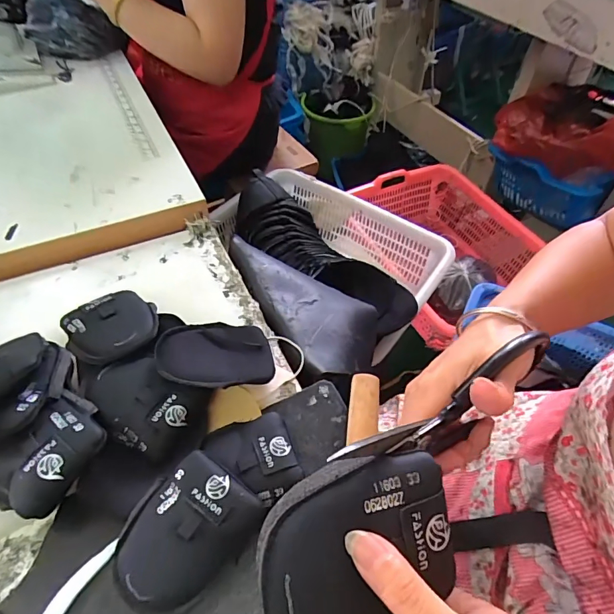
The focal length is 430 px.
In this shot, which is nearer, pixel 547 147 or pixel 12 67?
pixel 12 67

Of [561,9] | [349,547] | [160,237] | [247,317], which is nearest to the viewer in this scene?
[349,547]

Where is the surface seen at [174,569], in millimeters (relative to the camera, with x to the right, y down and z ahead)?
(-88, 175, 288)

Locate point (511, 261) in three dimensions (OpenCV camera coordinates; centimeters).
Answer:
(56.4, -12.5, 115.4)

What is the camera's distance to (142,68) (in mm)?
838

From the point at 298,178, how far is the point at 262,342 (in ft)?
1.983

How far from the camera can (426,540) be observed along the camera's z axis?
0.198m

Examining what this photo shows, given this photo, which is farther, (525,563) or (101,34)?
(101,34)

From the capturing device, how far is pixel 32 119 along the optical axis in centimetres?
66.1

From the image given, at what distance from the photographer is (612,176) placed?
3.514ft

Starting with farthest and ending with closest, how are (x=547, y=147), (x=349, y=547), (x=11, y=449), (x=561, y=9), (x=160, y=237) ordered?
(x=547, y=147), (x=561, y=9), (x=160, y=237), (x=11, y=449), (x=349, y=547)

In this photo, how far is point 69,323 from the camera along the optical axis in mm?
403

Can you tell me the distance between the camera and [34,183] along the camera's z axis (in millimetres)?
558

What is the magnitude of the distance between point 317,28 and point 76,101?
3.891ft

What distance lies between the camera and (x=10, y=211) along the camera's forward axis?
51.5cm

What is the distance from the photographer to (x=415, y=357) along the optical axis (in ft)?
4.137

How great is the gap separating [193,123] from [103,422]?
726 mm

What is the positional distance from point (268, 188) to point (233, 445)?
0.617 meters

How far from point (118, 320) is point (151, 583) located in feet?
0.711

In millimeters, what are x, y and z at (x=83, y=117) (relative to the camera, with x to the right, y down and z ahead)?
(-343, -292, 670)

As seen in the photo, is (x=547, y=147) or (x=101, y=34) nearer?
(x=101, y=34)

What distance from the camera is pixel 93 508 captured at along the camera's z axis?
324 millimetres

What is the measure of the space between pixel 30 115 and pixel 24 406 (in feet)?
1.790
